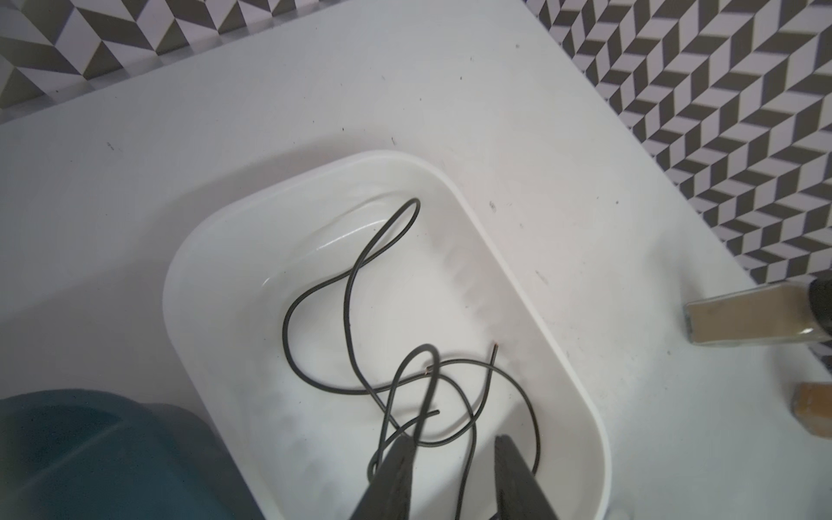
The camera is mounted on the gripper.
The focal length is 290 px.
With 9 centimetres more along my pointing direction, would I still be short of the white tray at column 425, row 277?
yes

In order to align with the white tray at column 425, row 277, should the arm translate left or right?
To grasp the white tray at column 425, row 277, the jaws have to slide left.

